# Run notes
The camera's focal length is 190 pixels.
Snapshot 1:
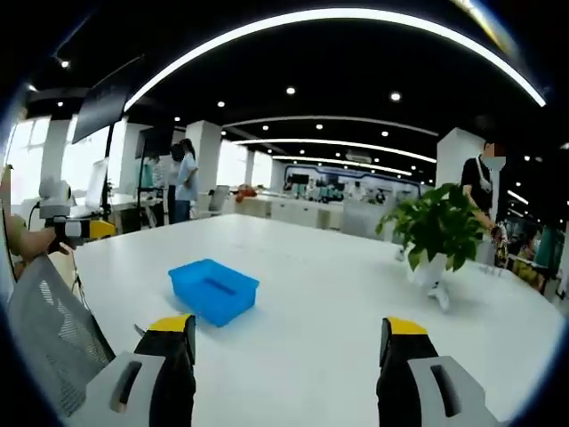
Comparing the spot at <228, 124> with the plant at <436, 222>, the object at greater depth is the spot at <228, 124>.
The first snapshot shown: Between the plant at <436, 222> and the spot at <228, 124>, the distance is 4.89 meters.
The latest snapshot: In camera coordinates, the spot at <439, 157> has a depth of 2.54 meters.
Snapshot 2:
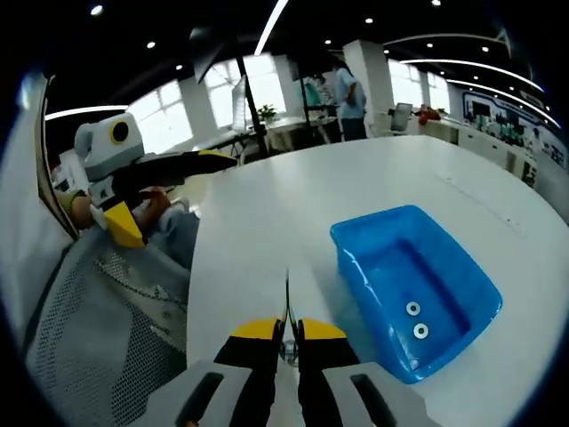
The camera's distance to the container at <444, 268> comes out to 0.15 meters.
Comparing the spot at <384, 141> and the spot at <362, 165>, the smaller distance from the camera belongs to the spot at <362, 165>.
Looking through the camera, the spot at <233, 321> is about 0.18 meters away.
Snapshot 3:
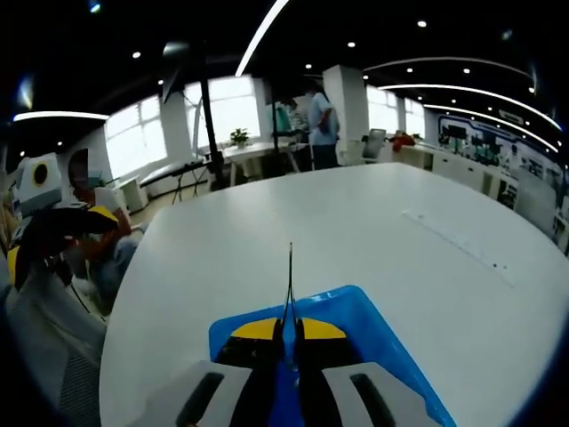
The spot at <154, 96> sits 2.50 meters from the camera.
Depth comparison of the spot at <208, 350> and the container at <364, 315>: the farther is the spot at <208, 350>.
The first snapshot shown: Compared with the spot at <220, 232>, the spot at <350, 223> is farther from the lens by 0.88 meters.
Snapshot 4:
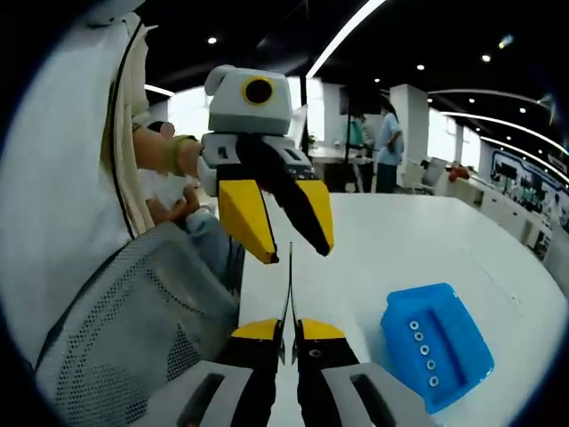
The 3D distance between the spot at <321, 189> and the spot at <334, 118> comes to 4.59 meters.
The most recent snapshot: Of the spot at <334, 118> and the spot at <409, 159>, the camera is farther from the spot at <334, 118>.
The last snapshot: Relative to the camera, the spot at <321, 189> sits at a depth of 0.12 meters.
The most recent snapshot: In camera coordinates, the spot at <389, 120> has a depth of 1.51 meters.
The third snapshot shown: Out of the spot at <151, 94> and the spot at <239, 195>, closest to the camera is the spot at <239, 195>.
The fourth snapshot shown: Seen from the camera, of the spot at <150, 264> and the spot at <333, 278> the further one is the spot at <333, 278>.
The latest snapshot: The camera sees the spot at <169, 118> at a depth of 3.29 meters.
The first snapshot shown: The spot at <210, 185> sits 4.21 meters from the camera.
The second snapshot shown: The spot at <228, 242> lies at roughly 0.29 meters from the camera.
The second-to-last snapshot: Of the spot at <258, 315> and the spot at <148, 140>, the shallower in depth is the spot at <258, 315>.
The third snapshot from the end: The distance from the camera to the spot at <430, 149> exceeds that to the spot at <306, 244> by 0.29 meters.
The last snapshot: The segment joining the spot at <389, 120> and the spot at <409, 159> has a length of 2.16 meters.
